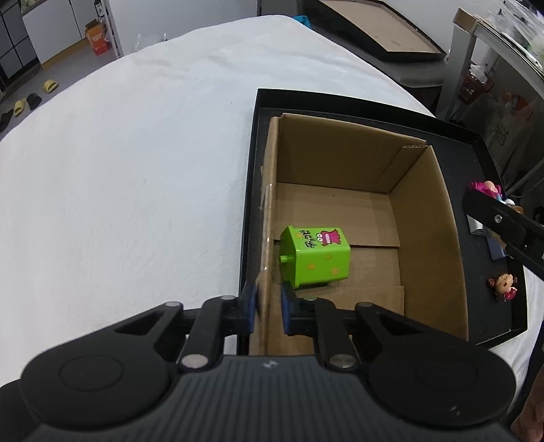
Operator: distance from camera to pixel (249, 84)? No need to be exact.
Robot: 36 cm
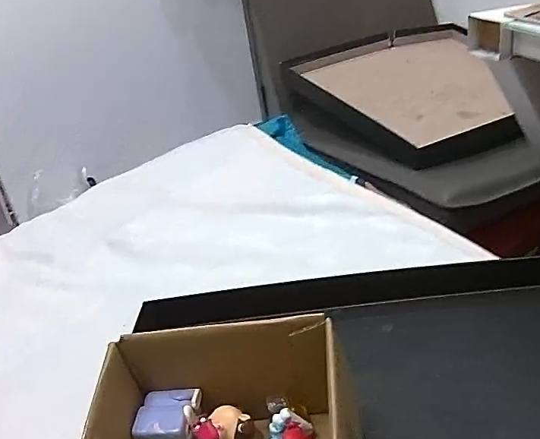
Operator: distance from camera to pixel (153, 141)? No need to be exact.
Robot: 177 cm
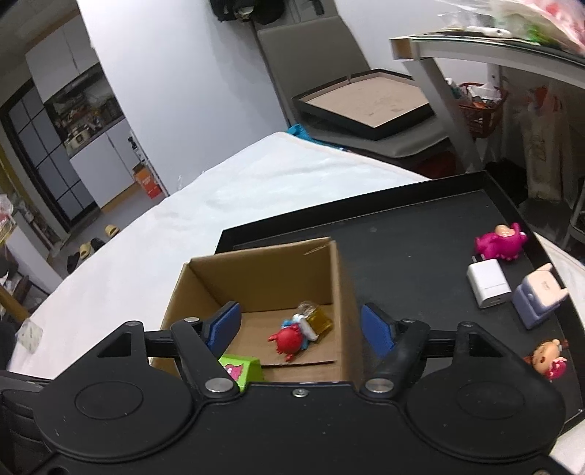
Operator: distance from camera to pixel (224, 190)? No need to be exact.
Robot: 58 cm
